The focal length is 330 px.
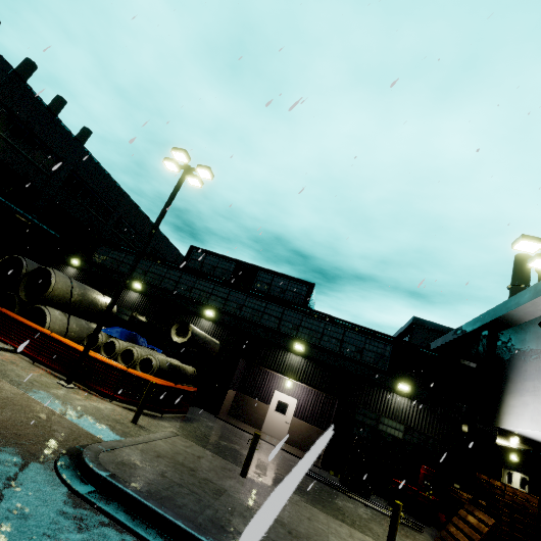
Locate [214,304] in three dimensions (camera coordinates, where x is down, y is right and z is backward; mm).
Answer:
(2262, -3834, -21955)

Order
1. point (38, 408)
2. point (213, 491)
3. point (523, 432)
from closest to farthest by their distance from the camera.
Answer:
1. point (213, 491)
2. point (38, 408)
3. point (523, 432)

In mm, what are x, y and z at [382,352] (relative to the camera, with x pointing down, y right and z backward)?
(4670, 6325, -19597)

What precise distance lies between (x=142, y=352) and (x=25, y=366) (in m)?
5.07

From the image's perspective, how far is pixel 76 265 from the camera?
24.4 m

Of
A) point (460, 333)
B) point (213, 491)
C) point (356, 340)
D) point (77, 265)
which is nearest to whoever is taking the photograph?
point (213, 491)

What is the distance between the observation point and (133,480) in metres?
6.50

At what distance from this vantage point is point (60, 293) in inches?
633

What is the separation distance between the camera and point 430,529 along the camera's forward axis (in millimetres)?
14988

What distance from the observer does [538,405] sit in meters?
14.3

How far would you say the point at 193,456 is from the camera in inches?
378

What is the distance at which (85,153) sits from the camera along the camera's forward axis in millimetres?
28477

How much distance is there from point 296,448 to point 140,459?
14473 mm

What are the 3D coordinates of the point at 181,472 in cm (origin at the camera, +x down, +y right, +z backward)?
(481, -218, -805)

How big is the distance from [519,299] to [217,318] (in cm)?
1599

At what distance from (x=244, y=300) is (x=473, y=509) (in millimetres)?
14437

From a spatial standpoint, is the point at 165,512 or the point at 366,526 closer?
the point at 165,512

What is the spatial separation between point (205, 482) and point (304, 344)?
12.5m

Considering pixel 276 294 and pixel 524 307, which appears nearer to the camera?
pixel 524 307

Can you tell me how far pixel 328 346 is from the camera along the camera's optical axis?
65.9 feet

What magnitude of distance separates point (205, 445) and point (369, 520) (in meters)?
6.13

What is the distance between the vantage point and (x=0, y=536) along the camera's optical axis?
408cm

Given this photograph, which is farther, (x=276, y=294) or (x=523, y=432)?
(x=276, y=294)
